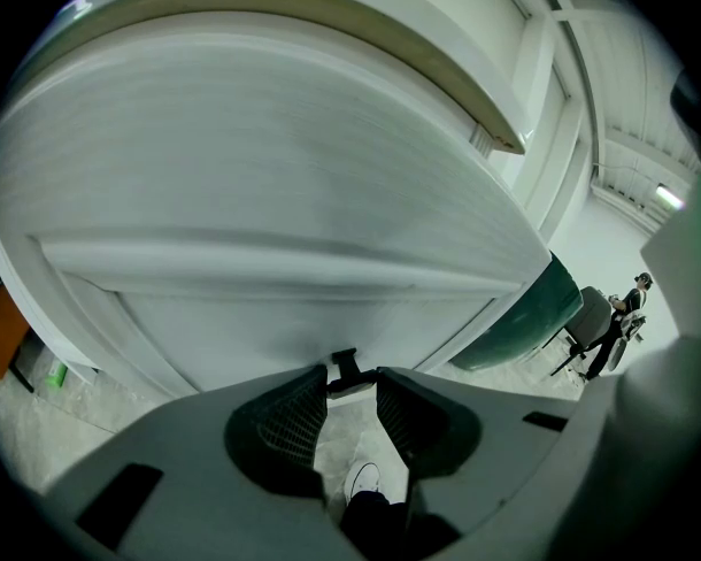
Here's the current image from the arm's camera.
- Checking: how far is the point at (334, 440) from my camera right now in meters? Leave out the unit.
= 0.422
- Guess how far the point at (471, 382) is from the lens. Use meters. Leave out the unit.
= 0.761
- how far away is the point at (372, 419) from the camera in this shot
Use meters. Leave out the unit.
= 0.492
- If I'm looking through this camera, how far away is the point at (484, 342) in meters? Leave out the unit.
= 0.652
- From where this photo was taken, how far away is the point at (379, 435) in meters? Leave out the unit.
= 0.460
